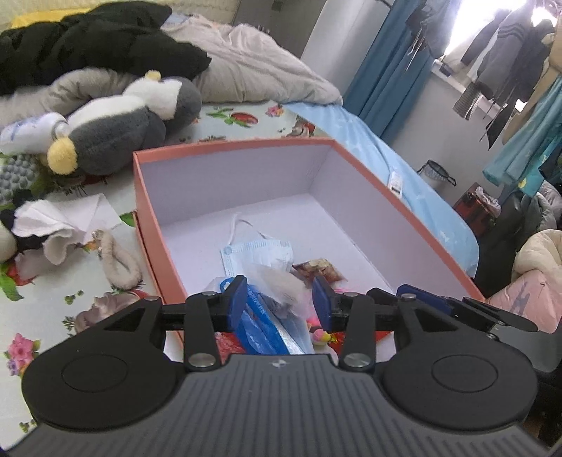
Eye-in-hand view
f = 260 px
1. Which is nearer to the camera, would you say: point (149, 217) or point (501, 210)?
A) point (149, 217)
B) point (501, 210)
A
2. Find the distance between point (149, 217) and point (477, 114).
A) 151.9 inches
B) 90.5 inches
B
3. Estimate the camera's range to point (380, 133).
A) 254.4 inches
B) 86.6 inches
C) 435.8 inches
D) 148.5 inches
B
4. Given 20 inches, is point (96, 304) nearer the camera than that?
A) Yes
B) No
A
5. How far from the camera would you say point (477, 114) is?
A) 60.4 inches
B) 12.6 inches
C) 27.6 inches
A
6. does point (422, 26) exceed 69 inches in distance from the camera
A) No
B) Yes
A
